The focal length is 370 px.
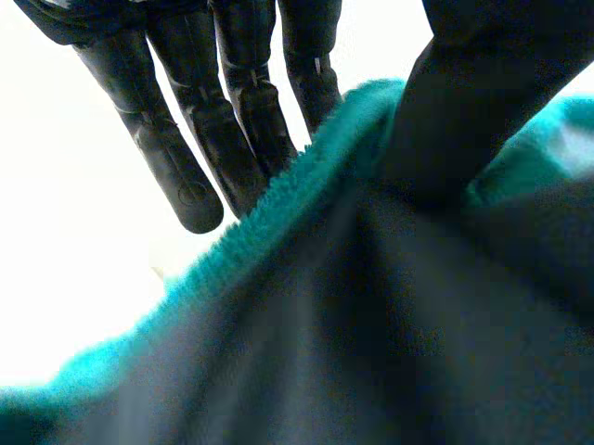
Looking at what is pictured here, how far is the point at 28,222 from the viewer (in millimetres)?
403

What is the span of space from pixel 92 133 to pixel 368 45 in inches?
14.67

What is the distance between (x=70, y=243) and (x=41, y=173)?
9.7 cm

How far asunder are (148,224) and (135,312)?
119mm

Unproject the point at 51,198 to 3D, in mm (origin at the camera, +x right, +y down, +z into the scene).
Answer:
(-294, -32, 430)

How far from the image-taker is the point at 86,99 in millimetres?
467

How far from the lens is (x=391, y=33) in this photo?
0.458m

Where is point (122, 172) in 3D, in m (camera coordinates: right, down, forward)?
(-0.227, -0.068, 0.469)

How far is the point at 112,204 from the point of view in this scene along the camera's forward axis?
1.546ft

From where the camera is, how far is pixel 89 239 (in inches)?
16.81

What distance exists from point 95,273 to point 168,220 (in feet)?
0.349

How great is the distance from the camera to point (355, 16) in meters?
0.458

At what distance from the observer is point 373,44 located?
45.9 cm

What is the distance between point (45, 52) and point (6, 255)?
0.270 metres

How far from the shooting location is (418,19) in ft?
1.501

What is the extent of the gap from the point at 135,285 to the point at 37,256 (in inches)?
4.09

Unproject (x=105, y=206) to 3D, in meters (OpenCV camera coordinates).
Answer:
(-0.249, -0.025, 0.468)

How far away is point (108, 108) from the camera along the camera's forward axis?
46.8cm
